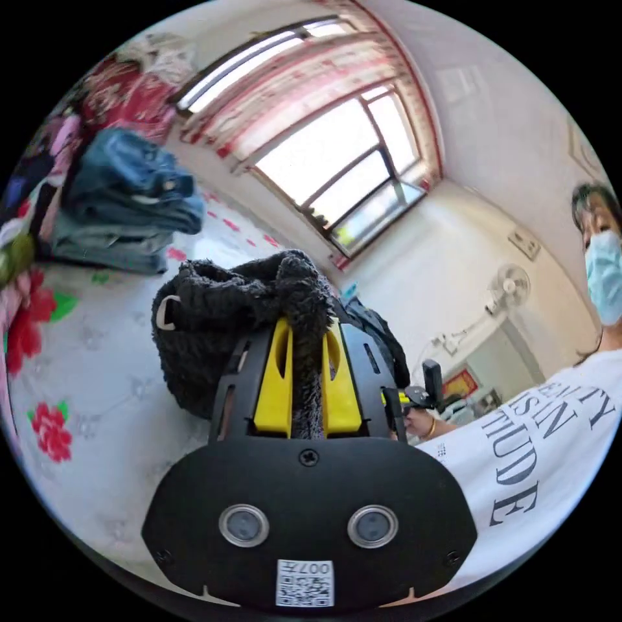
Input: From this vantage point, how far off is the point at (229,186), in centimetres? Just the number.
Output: 134.2
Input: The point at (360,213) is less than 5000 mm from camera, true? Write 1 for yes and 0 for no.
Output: 1
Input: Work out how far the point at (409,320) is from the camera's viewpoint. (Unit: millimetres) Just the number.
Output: 1917
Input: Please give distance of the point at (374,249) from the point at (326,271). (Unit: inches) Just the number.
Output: 30.2
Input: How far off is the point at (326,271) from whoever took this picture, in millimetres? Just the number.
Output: 2639
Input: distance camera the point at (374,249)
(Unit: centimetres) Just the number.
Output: 236.0
